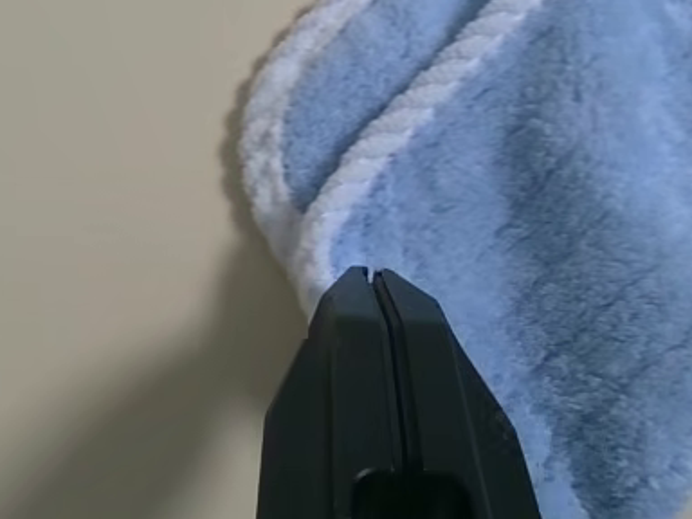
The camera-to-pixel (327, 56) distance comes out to 14.0 centimetres.
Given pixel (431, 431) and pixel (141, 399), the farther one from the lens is pixel (141, 399).
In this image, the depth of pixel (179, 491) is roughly 14.4 centimetres.
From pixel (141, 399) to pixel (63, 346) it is 1.9 centimetres.
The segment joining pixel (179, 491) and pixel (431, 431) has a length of 8.0 centimetres.
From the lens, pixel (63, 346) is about 14.0 centimetres away.
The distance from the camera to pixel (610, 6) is 15.4 centimetres.
